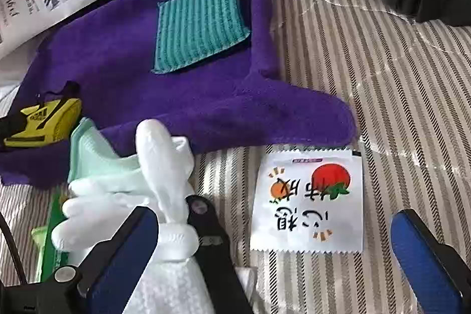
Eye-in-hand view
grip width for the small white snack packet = 0.065 m
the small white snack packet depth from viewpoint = 0.176 m
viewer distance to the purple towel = 0.186 m
